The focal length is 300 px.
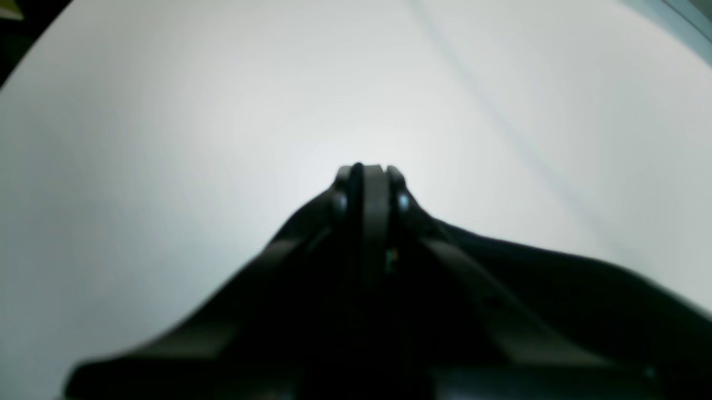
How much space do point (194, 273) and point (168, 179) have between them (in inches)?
2.41

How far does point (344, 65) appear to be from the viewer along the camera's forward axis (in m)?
0.228

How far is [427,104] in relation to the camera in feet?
0.755

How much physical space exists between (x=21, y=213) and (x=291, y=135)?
160 millimetres

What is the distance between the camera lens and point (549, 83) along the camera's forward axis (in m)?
0.252

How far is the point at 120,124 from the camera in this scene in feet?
0.630

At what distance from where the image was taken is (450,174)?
0.217m

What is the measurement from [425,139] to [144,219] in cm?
19.0

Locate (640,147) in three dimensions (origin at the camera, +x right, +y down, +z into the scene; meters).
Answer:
(0.227, -0.045, 0.243)

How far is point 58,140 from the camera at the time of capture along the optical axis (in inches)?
7.23

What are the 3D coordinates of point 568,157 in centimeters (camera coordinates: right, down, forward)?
(16.1, -3.6, 23.5)

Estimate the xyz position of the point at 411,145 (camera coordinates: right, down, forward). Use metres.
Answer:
(0.036, -0.042, 0.218)

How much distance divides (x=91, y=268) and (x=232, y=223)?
0.078 meters

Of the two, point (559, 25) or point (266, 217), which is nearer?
point (266, 217)

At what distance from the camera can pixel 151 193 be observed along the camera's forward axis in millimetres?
183

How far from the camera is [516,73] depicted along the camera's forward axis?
252 millimetres

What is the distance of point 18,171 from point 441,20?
0.316 meters

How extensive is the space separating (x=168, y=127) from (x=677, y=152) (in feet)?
1.272

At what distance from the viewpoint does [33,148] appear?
18.0 cm

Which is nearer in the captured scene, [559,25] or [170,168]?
[170,168]
